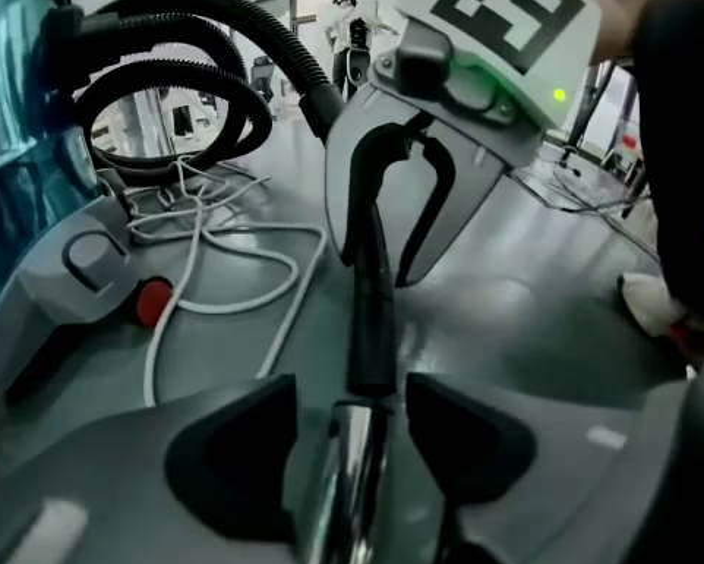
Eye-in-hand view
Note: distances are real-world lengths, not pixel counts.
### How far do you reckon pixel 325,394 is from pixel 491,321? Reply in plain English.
The distance separating pixel 325,394 and pixel 491,321 is roughly 16.3 centimetres.

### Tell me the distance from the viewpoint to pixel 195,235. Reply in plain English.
The image puts pixel 195,235 at a depth of 22.7 centimetres.

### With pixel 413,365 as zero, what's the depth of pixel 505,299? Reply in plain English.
Depth-wise, pixel 505,299 exceeds pixel 413,365 by 5.0 centimetres.

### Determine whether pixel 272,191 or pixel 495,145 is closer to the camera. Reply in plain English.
Looking at pixel 272,191 and pixel 495,145, what sits nearer the lens is pixel 495,145.

